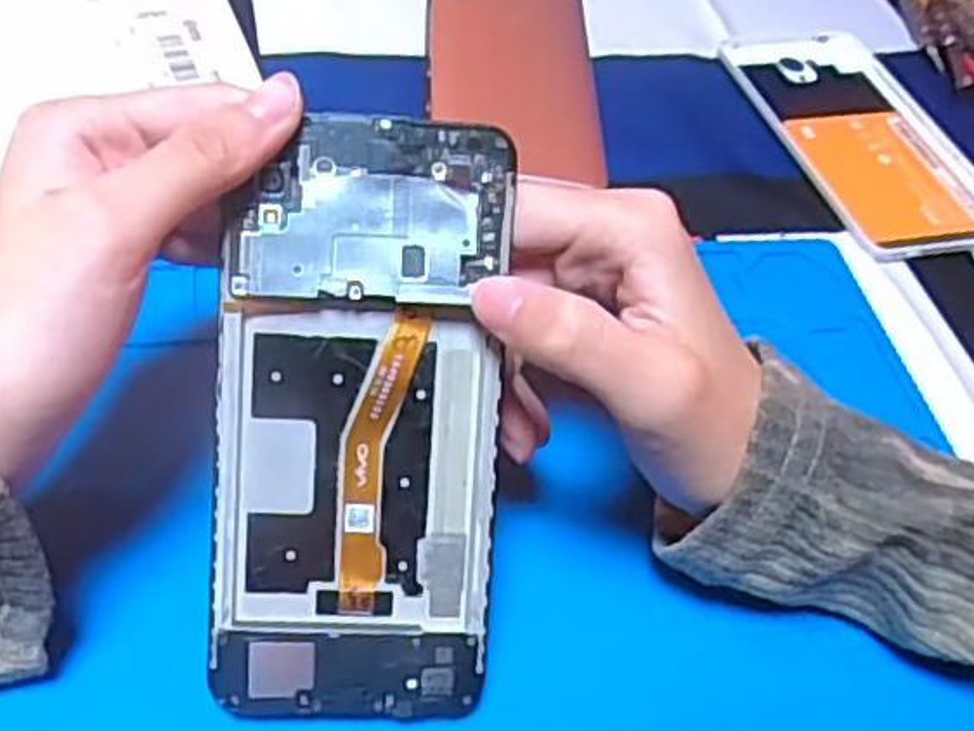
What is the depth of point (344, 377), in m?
0.255
